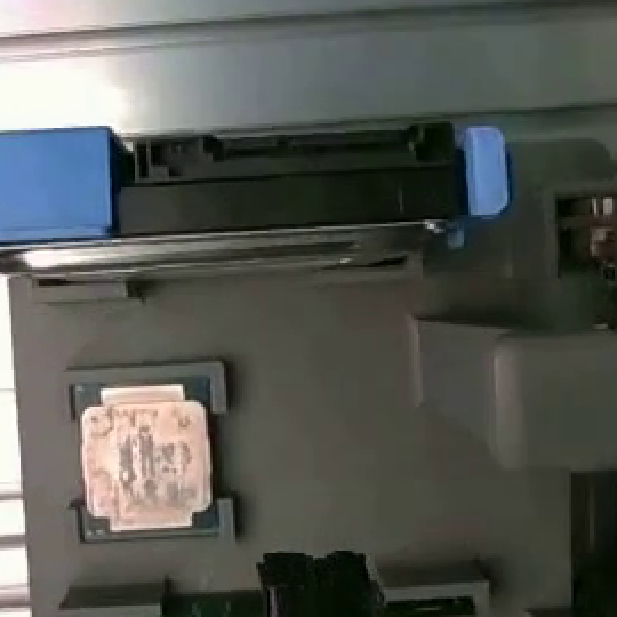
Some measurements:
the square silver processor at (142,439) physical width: 0.04 meters
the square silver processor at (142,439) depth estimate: 0.30 meters
